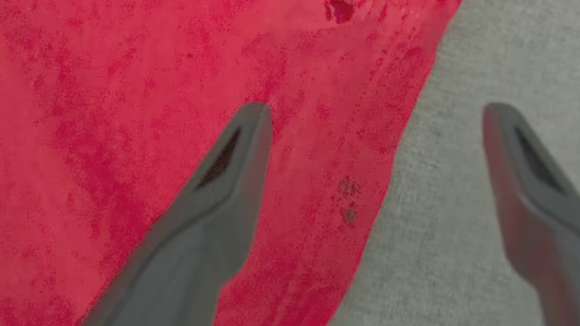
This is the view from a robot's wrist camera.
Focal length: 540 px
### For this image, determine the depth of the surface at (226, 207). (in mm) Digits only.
88

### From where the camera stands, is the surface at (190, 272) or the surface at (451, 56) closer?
surface at (190, 272)

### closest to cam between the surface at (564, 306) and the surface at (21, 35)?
surface at (564, 306)

